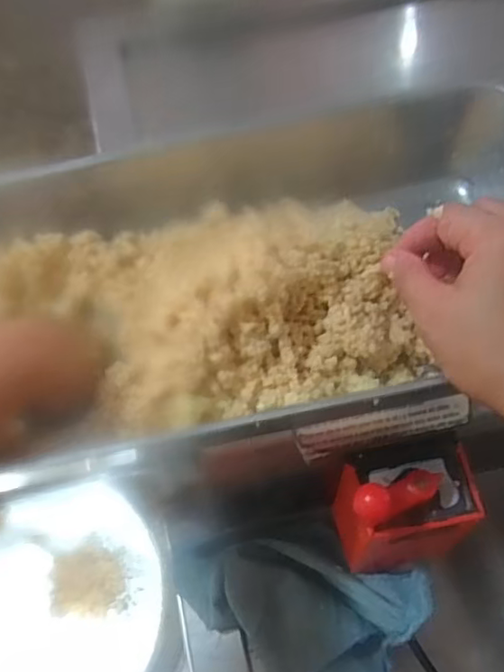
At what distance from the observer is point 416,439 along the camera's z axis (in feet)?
1.305

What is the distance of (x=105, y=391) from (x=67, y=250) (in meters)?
0.116

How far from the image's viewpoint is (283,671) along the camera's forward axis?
447 mm

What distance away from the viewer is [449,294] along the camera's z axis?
0.935ft

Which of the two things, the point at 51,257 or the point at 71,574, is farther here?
the point at 71,574

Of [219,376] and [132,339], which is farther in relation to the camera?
[132,339]

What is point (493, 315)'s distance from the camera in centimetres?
27.3

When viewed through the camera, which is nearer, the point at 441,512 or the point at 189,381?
the point at 189,381

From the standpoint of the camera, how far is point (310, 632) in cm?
45.8

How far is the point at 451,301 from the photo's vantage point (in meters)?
0.284

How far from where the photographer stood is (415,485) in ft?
1.203

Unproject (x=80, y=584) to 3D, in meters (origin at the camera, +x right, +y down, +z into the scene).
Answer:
(-0.249, 0.360, 0.802)

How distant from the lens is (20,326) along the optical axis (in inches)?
12.55

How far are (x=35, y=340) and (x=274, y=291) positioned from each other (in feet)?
0.439

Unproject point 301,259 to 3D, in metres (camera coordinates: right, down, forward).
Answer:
(0.028, -0.041, 0.359)

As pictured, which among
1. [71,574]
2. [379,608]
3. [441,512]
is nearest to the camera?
[441,512]

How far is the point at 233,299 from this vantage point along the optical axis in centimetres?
32.7

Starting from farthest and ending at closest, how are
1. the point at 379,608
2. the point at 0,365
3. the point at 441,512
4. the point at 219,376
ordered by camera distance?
the point at 379,608 > the point at 441,512 > the point at 219,376 > the point at 0,365

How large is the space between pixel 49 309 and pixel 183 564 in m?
0.237

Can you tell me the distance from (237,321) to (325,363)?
0.190 ft

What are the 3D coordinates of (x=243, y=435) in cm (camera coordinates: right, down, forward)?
(-0.5, 6.5, 37.5)

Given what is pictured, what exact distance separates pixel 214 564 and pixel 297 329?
22.3 centimetres

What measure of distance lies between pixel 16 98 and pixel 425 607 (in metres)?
2.317
